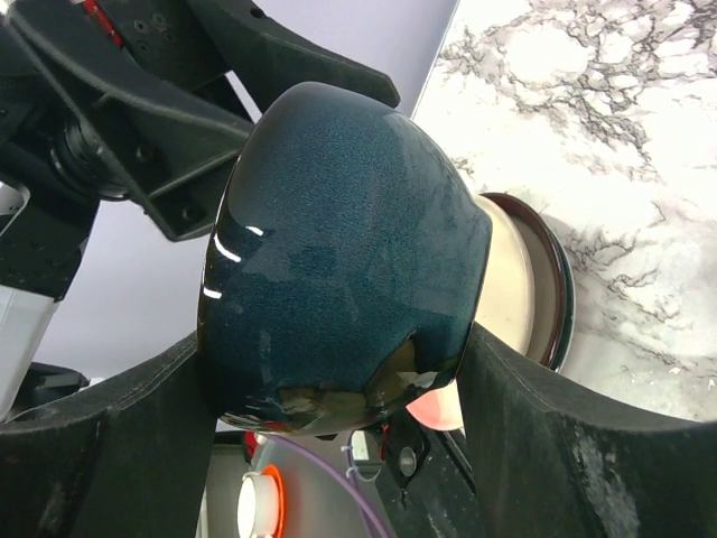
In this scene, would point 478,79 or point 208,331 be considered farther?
point 478,79

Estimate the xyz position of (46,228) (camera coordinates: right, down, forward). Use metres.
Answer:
(-0.187, -0.026, 0.257)

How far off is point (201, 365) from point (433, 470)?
1.312 feet

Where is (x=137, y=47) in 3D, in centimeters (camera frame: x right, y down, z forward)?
(-9.6, -9.6, 18.6)

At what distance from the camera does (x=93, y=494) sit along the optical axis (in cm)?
6.8

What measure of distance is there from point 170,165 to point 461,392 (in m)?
0.124

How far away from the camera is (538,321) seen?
315 millimetres

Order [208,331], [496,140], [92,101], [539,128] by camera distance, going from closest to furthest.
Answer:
[208,331] → [92,101] → [539,128] → [496,140]

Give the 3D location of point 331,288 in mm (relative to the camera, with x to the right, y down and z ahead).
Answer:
(-7, 4, 102)

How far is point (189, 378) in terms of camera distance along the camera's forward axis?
106mm

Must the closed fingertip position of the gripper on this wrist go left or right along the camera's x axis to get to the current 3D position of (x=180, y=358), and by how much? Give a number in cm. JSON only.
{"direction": "left", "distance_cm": 3.8}

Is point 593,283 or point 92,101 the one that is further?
point 593,283

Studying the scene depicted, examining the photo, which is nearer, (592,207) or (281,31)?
(281,31)

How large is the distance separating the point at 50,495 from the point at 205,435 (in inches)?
2.25

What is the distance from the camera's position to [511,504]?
0.091 m

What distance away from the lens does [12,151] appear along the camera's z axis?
9.44 inches

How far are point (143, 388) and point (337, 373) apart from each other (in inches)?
1.69

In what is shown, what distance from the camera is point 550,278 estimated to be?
316mm

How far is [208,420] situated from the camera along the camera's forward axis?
118mm

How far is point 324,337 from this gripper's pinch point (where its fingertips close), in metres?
0.045

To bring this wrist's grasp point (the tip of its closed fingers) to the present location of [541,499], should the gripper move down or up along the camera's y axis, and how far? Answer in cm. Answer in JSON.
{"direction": "down", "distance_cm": 2.0}

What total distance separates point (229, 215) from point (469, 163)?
1.424 ft

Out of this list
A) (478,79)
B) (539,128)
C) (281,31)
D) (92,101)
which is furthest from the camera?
(478,79)

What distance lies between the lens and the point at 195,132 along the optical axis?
14.6 centimetres

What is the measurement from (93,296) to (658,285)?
2.302 ft

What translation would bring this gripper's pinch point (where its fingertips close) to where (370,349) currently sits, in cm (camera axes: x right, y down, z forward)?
(0.8, -0.1, -4.1)

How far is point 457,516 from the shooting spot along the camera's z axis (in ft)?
1.343
